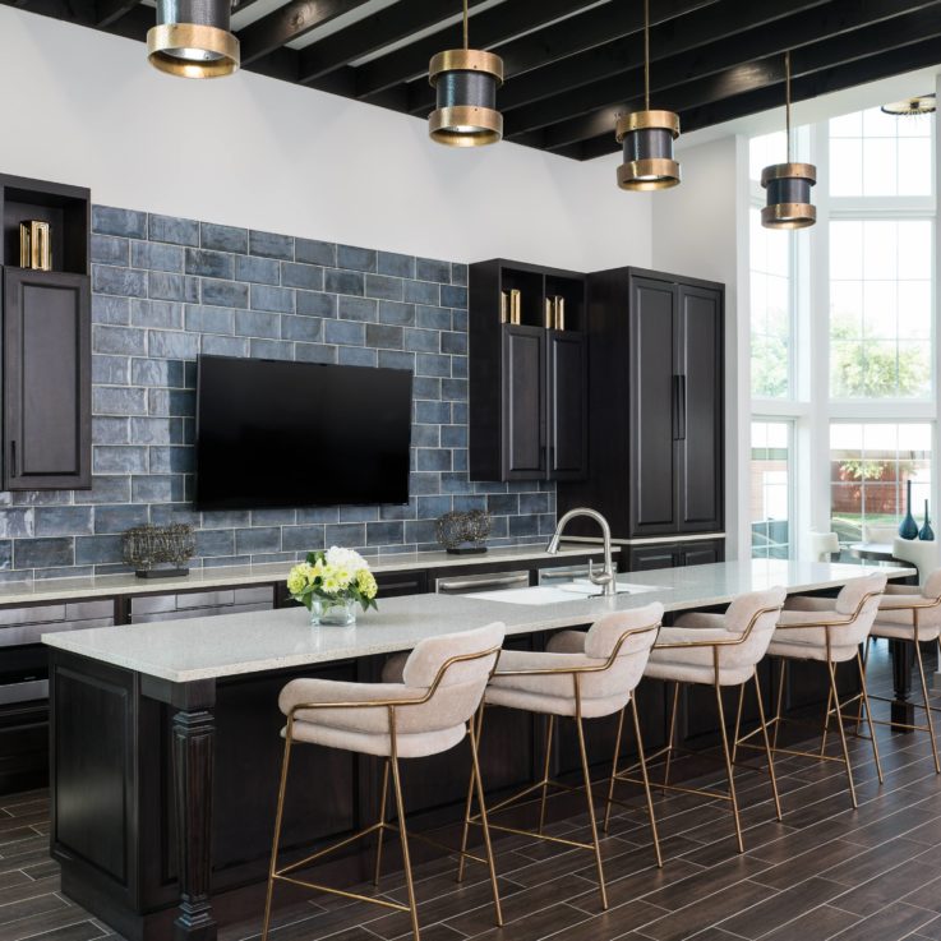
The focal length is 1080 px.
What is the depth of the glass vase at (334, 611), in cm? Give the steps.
Edge pixels: (309, 608), (359, 608)
True span ≈ 16.6 cm
Apparent span = 359 - 309 = 50 px
Depth = focal length * true span / apparent span = 1080 * 16.6 / 50 = 358.6 cm
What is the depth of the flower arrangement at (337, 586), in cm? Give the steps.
Edge pixels: (286, 586), (377, 586)
True span ≈ 30.0 cm
Apparent span = 377 - 286 = 91 px
Depth = focal length * true span / apparent span = 1080 * 30.0 / 91 = 356.0 cm
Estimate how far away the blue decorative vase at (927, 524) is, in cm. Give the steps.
Edge pixels: (927, 500), (927, 541)
True span ≈ 31.3 cm
Apparent span = 541 - 500 = 41 px
Depth = focal length * true span / apparent span = 1080 * 31.3 / 41 = 824.5 cm
